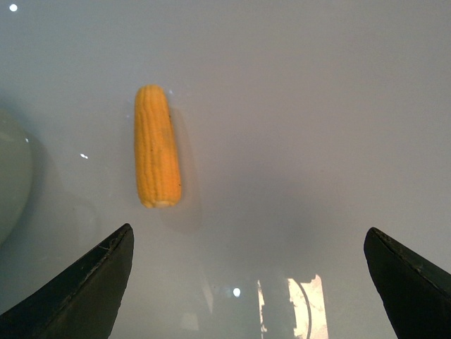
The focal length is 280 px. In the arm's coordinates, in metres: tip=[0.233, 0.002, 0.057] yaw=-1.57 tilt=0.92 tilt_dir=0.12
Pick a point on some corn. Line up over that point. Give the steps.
Corn: at (156, 146)
Going straight down, the gripper lands at: (260, 271)
Offset right in the picture ≈ -0.112 m
Offset up in the picture ≈ 0.130 m
Picture right, in the arm's axes = (cos(yaw), sin(yaw)) = (cos(-1.57), sin(-1.57)) = (0.001, -1.000)
Picture up, in the arm's axes = (-sin(yaw), cos(yaw)) = (1.000, 0.001)
Move = offset right × picture right + offset up × picture up = -0.112 × (0.001, -1.000) + 0.130 × (1.000, 0.001) = (0.130, 0.112) m
Goal = tip + move = (0.233, 0.002) + (0.130, 0.112) = (0.363, 0.114) m
Length of the move = √(0.130² + 0.112²) = 0.172 m
Lined up before the move (within 0.02 m)? 0.172 ≥ 0.02, so no
